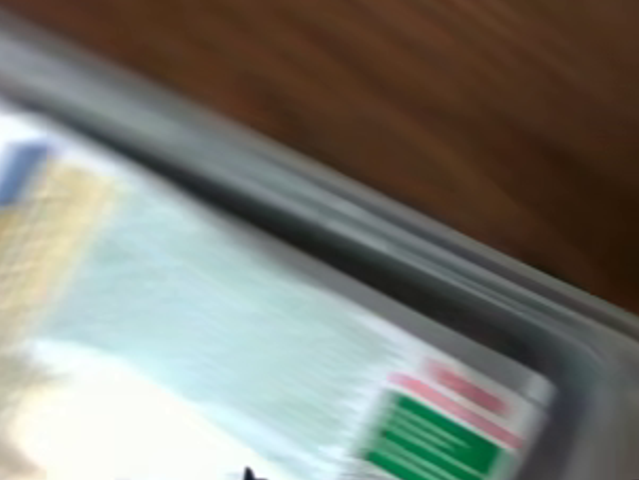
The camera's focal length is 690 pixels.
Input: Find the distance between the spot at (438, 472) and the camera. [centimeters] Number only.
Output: 19.8
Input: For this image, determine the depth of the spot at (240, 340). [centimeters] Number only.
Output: 20.7
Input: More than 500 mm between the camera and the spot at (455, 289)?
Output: no
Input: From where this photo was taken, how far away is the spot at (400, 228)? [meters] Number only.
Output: 0.232
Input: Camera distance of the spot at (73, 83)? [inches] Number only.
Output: 9.7
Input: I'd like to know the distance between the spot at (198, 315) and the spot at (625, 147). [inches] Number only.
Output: 6.0
